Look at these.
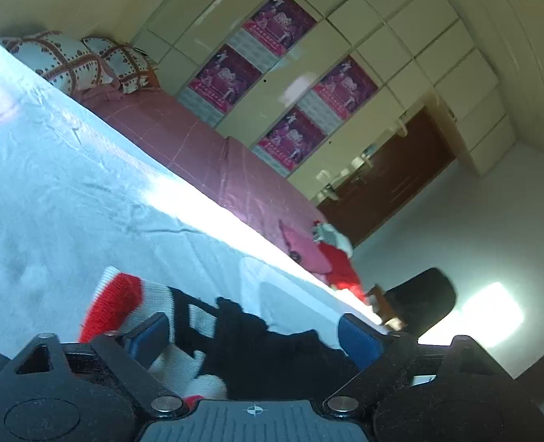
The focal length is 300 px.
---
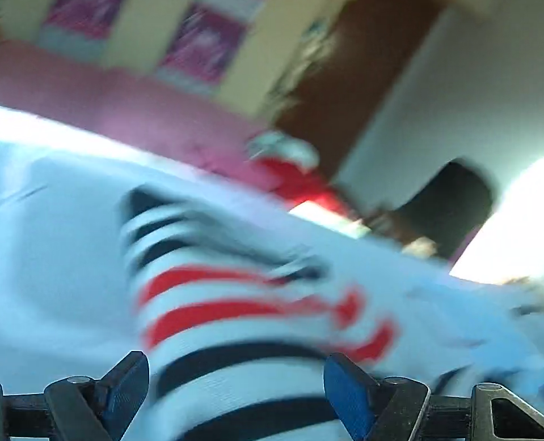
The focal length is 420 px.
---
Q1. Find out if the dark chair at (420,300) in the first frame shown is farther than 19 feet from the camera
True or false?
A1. False

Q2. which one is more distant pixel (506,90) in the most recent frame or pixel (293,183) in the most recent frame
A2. Pixel (506,90) in the most recent frame

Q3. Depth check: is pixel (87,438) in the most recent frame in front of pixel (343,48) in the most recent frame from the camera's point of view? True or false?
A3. True

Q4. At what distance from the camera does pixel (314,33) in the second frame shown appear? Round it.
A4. 10 feet

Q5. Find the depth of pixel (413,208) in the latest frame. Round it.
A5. 9 feet

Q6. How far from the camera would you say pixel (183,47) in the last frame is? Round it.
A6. 8 feet

